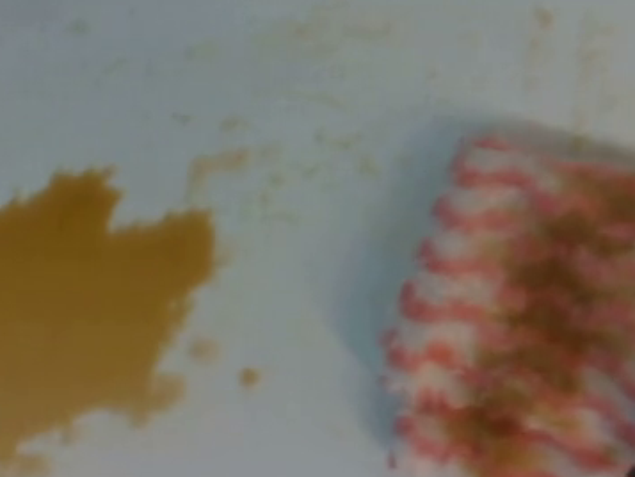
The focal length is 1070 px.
pixel (47, 449) or pixel (594, 420) nearer camera: pixel (594, 420)
pixel (498, 191) camera distance (cm): 35.0
depth at pixel (491, 88) (cm): 38.0
estimated 3D distance, pixel (491, 88) to pixel (498, 191) (cm): 4.8
camera depth of pixel (543, 150) (cm): 36.6
